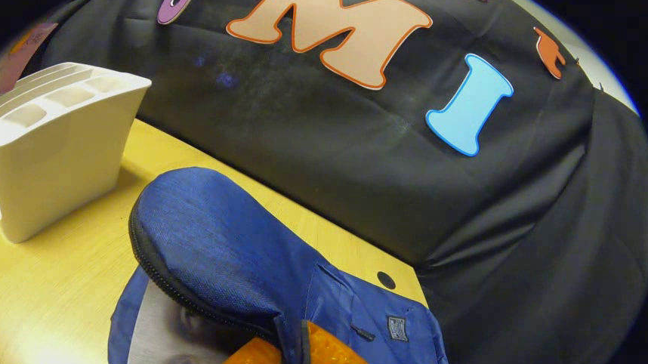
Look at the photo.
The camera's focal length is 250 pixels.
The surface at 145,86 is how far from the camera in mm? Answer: It's roughly 220 mm from the lens.
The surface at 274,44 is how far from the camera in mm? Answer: It's roughly 450 mm from the lens.
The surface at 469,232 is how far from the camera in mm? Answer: It's roughly 609 mm from the lens.
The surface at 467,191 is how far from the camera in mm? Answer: It's roughly 571 mm from the lens.
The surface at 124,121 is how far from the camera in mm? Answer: It's roughly 218 mm from the lens.
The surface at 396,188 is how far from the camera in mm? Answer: It's roughly 581 mm from the lens.
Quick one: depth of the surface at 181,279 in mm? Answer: Maybe 83 mm.
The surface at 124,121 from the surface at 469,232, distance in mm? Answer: Roughly 821 mm in a straight line.
